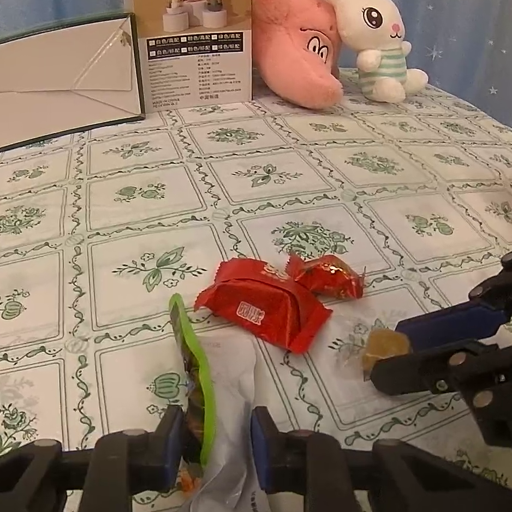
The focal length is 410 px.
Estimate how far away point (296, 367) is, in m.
0.193
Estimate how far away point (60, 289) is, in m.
0.231
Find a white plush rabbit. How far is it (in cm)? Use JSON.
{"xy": [375, 36], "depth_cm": 38.8}
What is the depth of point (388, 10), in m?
0.375
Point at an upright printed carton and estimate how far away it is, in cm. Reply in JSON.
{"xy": [193, 36], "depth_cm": 37.2}
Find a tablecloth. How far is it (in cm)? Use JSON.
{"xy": [12, 275], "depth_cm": 23.9}
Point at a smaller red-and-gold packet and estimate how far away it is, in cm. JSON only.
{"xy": [329, 275], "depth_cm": 20.8}
